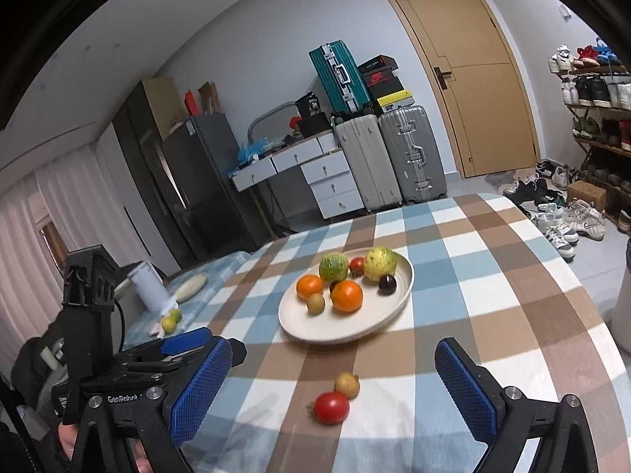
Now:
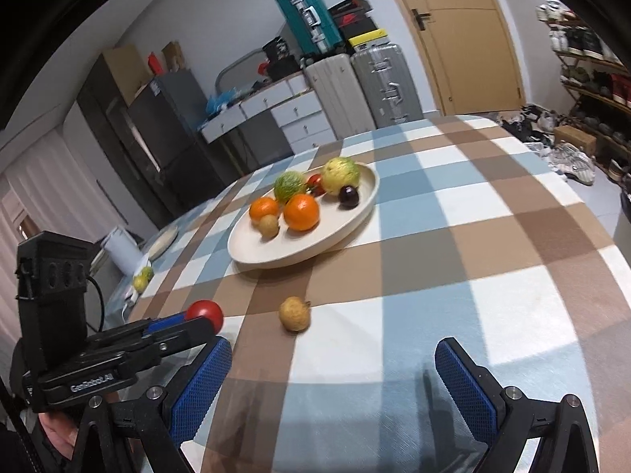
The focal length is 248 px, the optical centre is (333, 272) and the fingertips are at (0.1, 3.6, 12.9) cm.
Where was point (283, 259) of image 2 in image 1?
[334, 340]
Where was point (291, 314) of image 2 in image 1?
[347, 387]
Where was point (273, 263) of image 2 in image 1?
[324, 341]
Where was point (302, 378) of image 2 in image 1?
[351, 434]
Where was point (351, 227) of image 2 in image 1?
[392, 316]
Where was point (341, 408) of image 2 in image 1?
[382, 456]
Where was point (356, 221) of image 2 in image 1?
[396, 311]
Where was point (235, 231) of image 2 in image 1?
[284, 303]
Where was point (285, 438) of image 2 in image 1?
out of view
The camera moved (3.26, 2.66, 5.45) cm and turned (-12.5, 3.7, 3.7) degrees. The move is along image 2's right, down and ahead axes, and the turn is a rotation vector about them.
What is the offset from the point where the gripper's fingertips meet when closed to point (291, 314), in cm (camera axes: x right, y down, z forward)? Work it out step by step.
Same point in image 1: (347, 387)
Lens distortion: small
With the camera's turn undone = (347, 387) rotated by (12.5, -3.7, -3.7) degrees = (336, 326)
Parallax in x = 336 − 291 = 45 px
Pixels from centre = 336 − 333 = 3 px
Depth = (focal length × move right − pixels from centre × move ahead) / parallax = (248 × 3.26 − 3 × 5.45) / 45 = (808.48 − 16.35) / 45 = 792.13 / 45 = 17.6 cm
Right of the camera ≈ -3.1 cm
Down from the camera ≈ 3.1 cm
Offset = (right, down, depth) − fingertips = (-3.1, 3.1, 17.6) − (0.1, 3.6, 12.9) = (-3.2, -0.5, 4.7) cm
Between the fingers? no
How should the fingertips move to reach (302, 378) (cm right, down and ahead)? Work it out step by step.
Same point in image 1: (351, 434)
Lens distortion: too large to triangulate
Estimated depth ≈ 15.9 cm
Right of the camera ≈ -2.2 cm
Down from the camera ≈ 7.3 cm
Offset = (right, down, depth) − fingertips = (-2.2, 7.3, 15.9) − (0.1, 3.6, 12.9) = (-2.3, 3.7, 3.0) cm
Between the fingers? no
